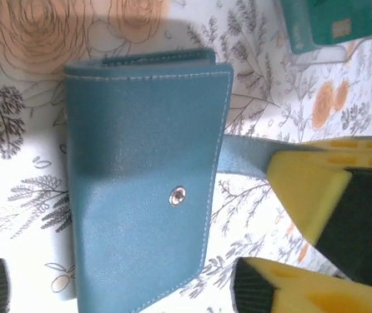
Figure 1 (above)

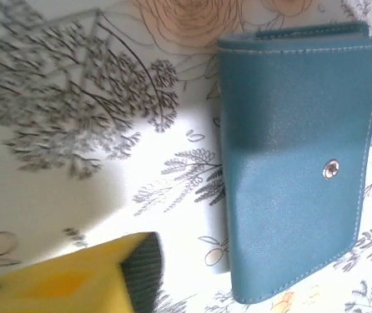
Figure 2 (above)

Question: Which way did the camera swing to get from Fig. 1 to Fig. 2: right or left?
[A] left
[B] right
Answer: A

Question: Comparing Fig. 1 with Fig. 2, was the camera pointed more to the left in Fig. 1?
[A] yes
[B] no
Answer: B

